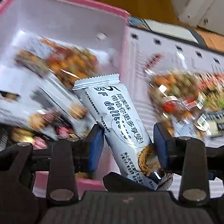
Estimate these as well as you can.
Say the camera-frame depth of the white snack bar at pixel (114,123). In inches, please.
~5.6 in
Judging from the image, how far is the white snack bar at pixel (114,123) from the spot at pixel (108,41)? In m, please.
~0.301 m
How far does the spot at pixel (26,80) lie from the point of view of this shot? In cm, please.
~36.0 cm
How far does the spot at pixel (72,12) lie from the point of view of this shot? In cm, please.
~36.0 cm
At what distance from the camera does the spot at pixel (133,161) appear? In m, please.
~0.137 m
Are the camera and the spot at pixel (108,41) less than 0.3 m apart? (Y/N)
N
